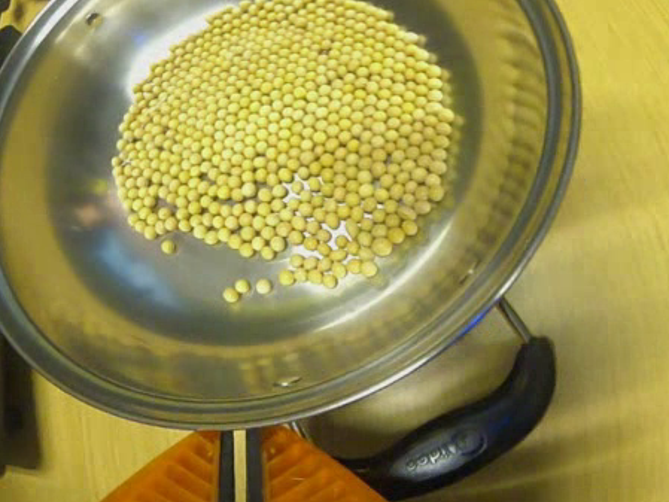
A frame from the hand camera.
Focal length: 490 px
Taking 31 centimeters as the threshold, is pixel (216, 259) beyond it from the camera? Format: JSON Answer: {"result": false}
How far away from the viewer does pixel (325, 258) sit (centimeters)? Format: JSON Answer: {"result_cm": 20.0}
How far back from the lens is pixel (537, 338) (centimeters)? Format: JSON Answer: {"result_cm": 18.9}
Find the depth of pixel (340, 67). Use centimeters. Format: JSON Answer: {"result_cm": 21.3}
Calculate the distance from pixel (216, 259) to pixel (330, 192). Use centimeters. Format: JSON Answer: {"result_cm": 6.1}
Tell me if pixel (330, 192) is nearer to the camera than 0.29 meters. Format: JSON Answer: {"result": true}
